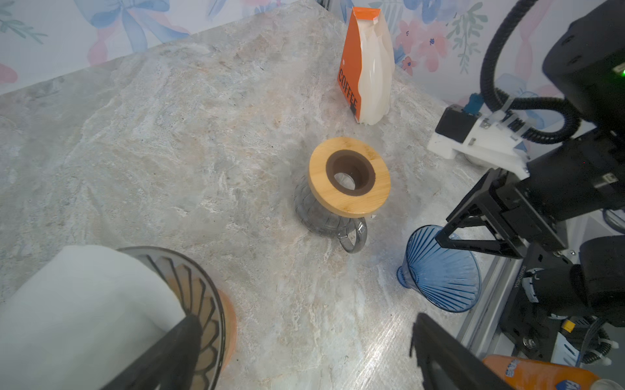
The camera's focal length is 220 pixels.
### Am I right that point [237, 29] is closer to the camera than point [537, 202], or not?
No.

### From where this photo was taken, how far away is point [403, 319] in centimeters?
30.5 cm.

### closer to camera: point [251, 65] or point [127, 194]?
Point [127, 194].

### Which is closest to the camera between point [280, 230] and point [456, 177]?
Point [280, 230].

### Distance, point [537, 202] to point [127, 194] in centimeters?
47.5 cm.

